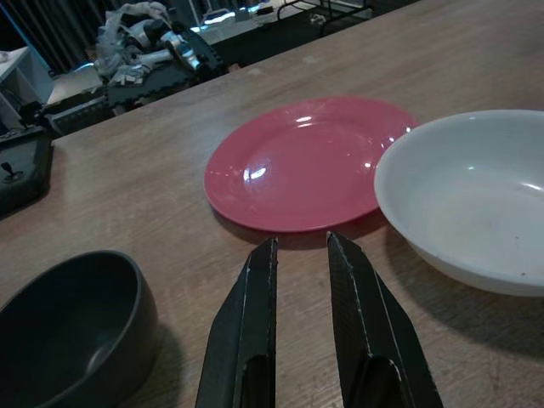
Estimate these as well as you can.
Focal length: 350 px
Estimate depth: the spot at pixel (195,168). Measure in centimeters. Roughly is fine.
about 41 centimeters

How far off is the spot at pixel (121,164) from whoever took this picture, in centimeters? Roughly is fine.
about 47 centimeters

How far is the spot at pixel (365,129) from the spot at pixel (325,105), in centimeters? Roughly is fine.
about 7 centimeters

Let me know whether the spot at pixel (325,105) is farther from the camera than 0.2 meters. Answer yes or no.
yes

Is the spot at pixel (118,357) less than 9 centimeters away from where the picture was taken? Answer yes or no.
no

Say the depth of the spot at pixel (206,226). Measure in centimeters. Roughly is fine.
about 33 centimeters

